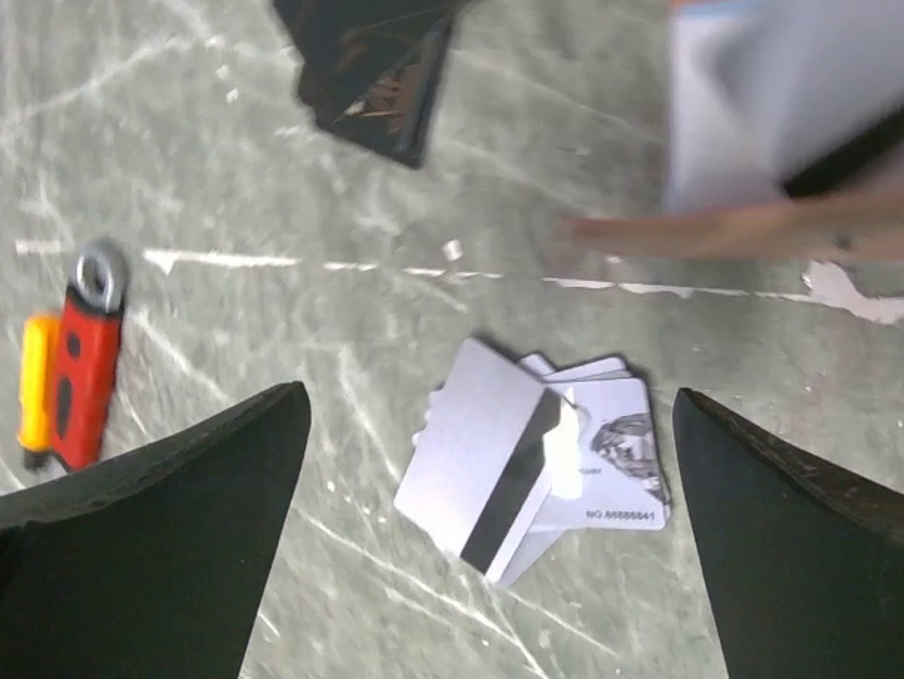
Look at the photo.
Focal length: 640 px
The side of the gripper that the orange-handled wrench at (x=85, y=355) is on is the left.
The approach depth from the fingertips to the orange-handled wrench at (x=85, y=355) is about 11.3cm.
